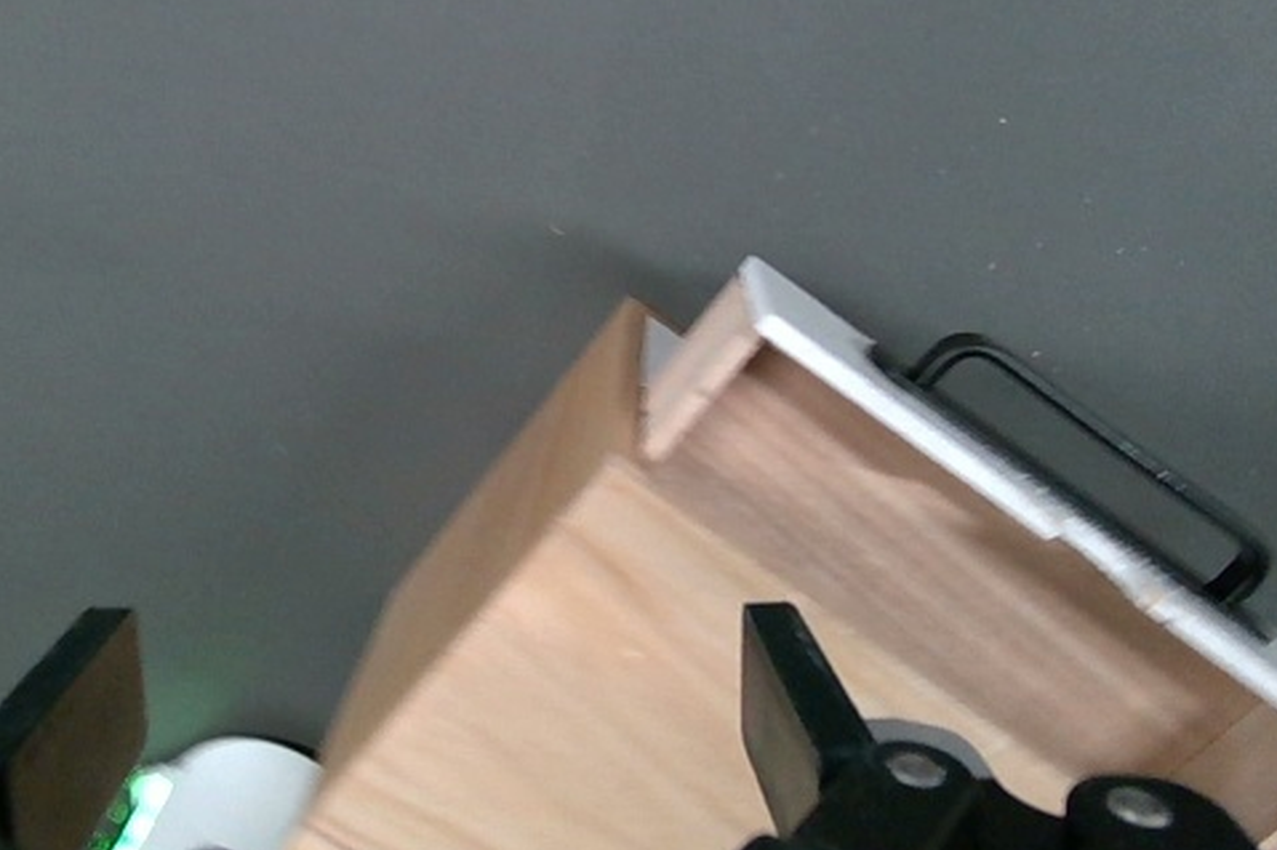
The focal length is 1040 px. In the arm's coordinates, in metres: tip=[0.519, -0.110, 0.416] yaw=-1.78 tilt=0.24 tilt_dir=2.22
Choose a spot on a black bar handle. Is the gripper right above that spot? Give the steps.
Black bar handle: at (1238, 579)
Where the gripper would land: (611, 193)
Error right in the image: about 0.266 m
Error up in the image: about -0.129 m
Image right, in the arm's axes = (cos(yaw), sin(yaw)) = (cos(-1.78), sin(-1.78)) = (-0.208, -0.978)
Image up, in the arm's axes = (-sin(yaw), cos(yaw)) = (0.978, -0.208)
Move = error right * image right + error up * image up = 0.266 * (-0.208, -0.978) + (-0.129) * (0.978, -0.208) = (-0.181, -0.233) m
Goal = tip + move = (0.519, -0.110) + (-0.181, -0.233) = (0.338, -0.343) m
Distance to move = sqrt((-0.181)^2 + (-0.233)^2) = 0.295 m
Lined up (within 0.02 m)? 0.295 >= 0.02, so no
